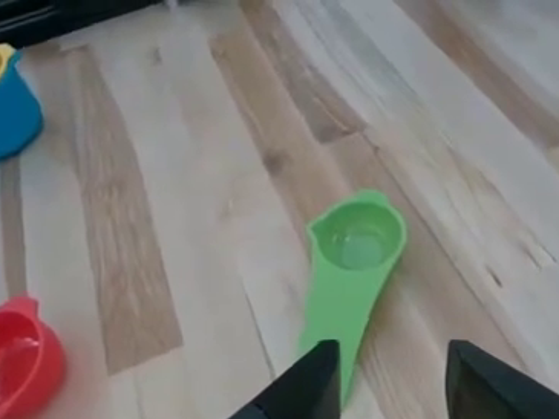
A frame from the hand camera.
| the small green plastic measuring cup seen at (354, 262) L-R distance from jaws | 9 mm left |
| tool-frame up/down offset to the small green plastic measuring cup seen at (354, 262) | 38 mm down |
